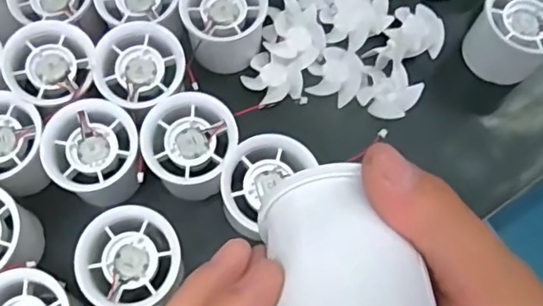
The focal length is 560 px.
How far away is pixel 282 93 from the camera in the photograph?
0.380 m

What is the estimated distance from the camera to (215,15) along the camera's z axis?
359 mm

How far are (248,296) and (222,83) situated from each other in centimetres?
24.6

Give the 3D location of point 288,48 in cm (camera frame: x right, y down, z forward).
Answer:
(1.1, -7.2, 38.1)

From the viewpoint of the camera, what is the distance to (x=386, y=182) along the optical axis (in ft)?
0.566

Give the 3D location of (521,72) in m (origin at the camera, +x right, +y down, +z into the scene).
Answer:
(0.172, -0.056, 0.403)

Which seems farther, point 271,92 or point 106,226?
point 271,92

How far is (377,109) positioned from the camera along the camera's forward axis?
0.384 m

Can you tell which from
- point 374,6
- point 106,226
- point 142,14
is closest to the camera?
point 106,226

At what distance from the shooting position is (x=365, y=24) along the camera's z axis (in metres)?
0.392

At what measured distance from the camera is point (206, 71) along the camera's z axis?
39.6 centimetres

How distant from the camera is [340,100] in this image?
38.9 cm

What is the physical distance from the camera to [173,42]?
1.120 feet

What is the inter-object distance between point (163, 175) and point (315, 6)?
0.563 ft

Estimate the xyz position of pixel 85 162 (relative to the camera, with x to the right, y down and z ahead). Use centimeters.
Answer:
(-11.2, 0.6, 32.7)

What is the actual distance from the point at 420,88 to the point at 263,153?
125 mm

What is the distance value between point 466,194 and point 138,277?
0.776 feet

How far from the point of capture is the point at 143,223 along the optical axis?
312mm

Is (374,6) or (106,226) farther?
(374,6)

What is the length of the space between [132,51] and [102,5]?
0.130ft

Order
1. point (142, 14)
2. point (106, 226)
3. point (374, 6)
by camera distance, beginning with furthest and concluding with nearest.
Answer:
point (374, 6) → point (142, 14) → point (106, 226)

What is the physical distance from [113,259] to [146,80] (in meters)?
0.111
